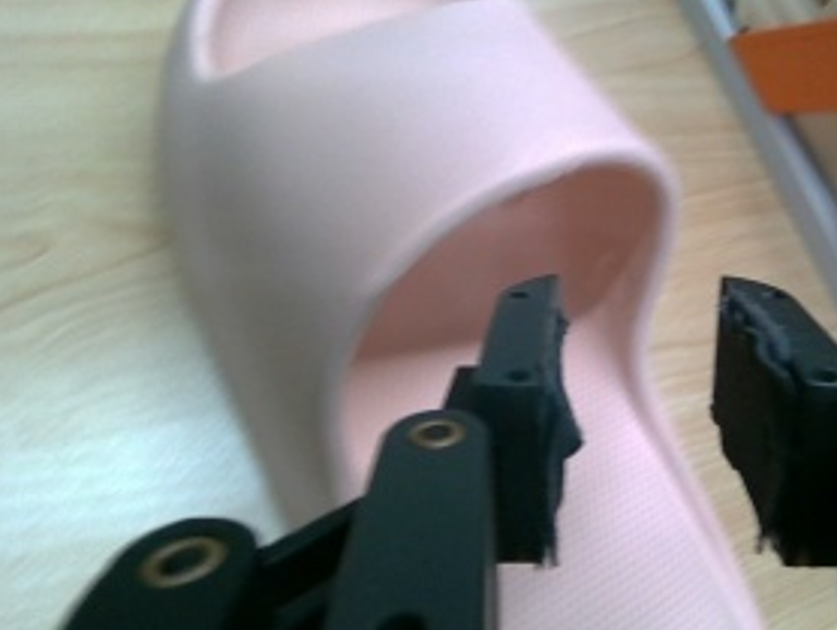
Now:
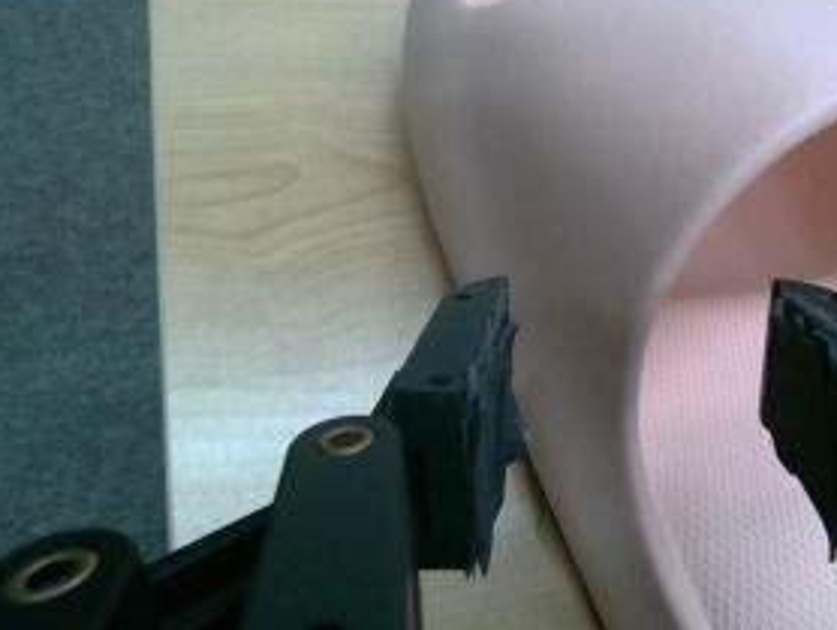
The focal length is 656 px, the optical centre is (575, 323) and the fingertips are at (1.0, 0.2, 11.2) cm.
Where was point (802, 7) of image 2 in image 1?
[498, 83]
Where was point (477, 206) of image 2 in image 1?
[215, 275]
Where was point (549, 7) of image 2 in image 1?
[276, 79]
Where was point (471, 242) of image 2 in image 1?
[210, 304]
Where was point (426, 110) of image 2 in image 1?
[171, 175]
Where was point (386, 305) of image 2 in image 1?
[144, 371]
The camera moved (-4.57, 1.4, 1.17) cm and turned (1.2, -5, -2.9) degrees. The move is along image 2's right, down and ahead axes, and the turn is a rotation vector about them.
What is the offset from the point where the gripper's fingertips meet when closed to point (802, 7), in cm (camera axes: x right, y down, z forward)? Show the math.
Same point in image 1: (498, 83)
Lens distortion: small
Without the rotation = (498, 83) rotated by (-1.2, 5, 2.9) degrees = (568, 98)
Disparity in x = 568 - 802 = -234 px
Pixels from centre = 568 - 575 = -7 px
Depth = (focal length × move right - pixels from centre × move ahead) / disparity = (656 × (-4.57) - (-7) × 1.17) / (-234) = (-2997.92 - (-8.19)) / (-234) = -2989.73 / (-234) = 12.8 cm
Right of the camera = (x - centre x) × depth / focal length = (802 - 575) × 12.8 / 656 = 4.4 cm
Down from the camera = (y - centre y) × depth / focal length = (7 - 323) × 12.8 / 656 = -6.2 cm
Offset = (right, down, depth) - fingertips = (4.4, -6.2, 12.8) - (1.0, 0.2, 11.2) = (3.4, -6.4, 1.6) cm
Between the fingers? no
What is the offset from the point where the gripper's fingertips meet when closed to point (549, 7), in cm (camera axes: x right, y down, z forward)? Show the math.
Same point in image 1: (276, 79)
Lens distortion: small
Without the rotation = (276, 79) rotated by (-1.2, 5, 2.9) degrees = (356, 90)
Disparity in x = 356 - 549 = -193 px
Pixels from centre = 356 - 575 = -219 px
Depth = (focal length × move right - pixels from centre × move ahead) / disparity = (656 × (-4.57) - (-219) × 1.17) / (-193) = (-2997.92 - (-256.23)) / (-193) = -2741.69 / (-193) = 14.2 cm
Right of the camera = (x - centre x) × depth / focal length = (549 - 575) × 14.2 / 656 = -0.6 cm
Down from the camera = (y - centre y) × depth / focal length = (7 - 323) × 14.2 / 656 = -6.8 cm
Offset = (right, down, depth) - fingertips = (-0.6, -6.8, 14.2) - (1.0, 0.2, 11.2) = (-1.6, -7.0, 3.0) cm
Between the fingers? no
